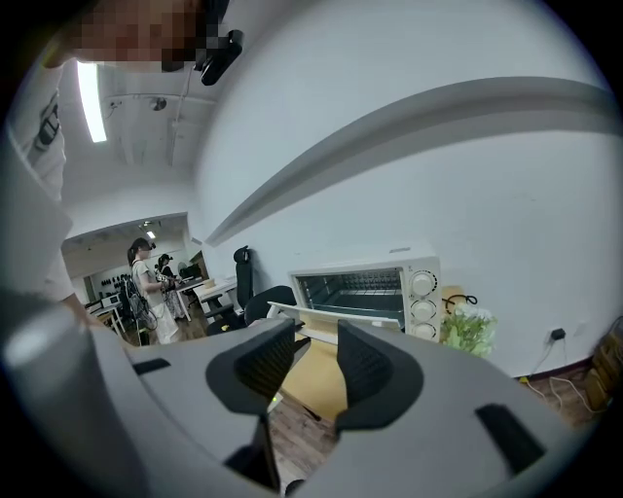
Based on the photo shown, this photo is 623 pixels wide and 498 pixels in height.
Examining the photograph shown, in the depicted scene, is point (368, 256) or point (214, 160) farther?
point (214, 160)

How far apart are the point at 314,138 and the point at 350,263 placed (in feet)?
1.937

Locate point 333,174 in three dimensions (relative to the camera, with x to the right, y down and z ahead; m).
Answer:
(0.104, -0.392, 0.738)

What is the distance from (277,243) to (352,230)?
2.142ft

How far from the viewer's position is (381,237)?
66.6cm

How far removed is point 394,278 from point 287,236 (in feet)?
2.545

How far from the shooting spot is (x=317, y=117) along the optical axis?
54.6 cm

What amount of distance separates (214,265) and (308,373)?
295.2 centimetres

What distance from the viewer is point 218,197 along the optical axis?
1.477 m

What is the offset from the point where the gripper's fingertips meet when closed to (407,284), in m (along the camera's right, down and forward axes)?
(0.201, 0.024, 0.164)

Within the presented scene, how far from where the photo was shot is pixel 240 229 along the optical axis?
1545mm

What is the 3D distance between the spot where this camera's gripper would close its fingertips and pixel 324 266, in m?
0.304

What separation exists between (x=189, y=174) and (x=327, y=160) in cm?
328.4

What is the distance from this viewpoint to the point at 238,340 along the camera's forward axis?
0.060 m

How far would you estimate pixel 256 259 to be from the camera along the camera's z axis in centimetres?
147.5

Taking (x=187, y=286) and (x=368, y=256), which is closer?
(x=368, y=256)

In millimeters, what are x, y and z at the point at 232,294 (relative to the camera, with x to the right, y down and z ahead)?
(-1242, 710, 2013)

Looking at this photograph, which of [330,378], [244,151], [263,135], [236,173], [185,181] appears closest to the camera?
[330,378]

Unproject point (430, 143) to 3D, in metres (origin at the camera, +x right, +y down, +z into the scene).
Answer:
(0.478, -0.428, 0.431)

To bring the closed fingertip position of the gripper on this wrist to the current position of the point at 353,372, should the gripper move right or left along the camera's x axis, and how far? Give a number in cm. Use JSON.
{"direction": "right", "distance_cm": 3.4}

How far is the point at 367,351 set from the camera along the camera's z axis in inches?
2.83

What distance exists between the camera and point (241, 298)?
141.2 cm

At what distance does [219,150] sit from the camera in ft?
4.205

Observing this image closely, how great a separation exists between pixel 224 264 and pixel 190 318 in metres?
2.040

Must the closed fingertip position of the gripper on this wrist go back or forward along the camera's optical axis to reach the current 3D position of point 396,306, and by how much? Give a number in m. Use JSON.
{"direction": "forward", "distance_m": 0.305}

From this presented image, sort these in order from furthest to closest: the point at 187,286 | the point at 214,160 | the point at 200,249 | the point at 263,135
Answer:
the point at 200,249, the point at 187,286, the point at 214,160, the point at 263,135
